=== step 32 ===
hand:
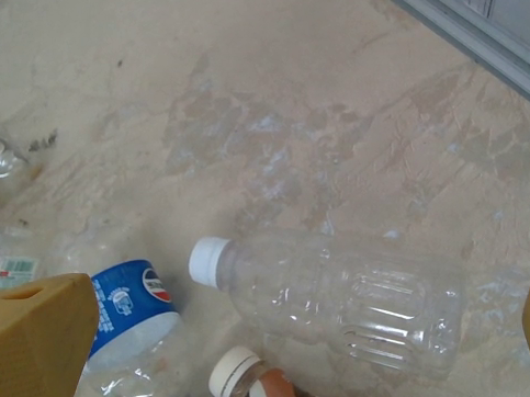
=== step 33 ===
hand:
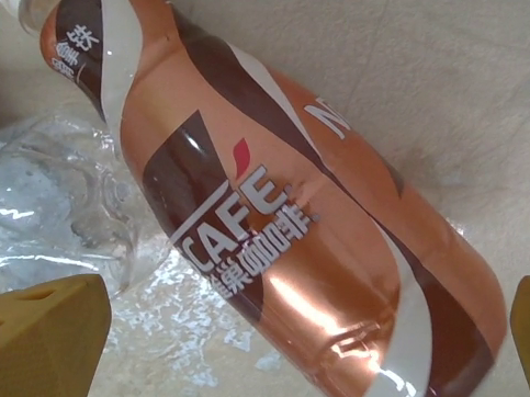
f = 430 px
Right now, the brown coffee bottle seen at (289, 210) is 19 mm from the gripper tips.
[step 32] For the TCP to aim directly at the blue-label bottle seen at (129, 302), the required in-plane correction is 110 mm left and 132 mm down.
